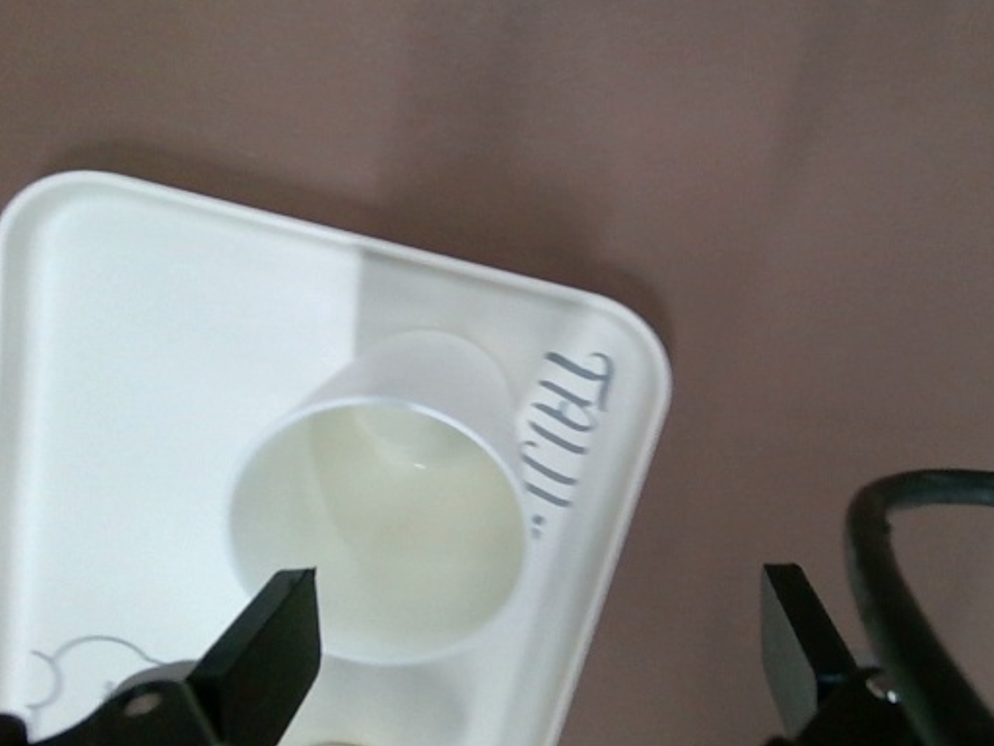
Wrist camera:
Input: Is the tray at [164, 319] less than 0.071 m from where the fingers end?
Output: no
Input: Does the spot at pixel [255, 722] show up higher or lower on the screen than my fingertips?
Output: lower
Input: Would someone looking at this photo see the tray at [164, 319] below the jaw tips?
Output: no
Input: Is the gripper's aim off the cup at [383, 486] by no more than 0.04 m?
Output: no
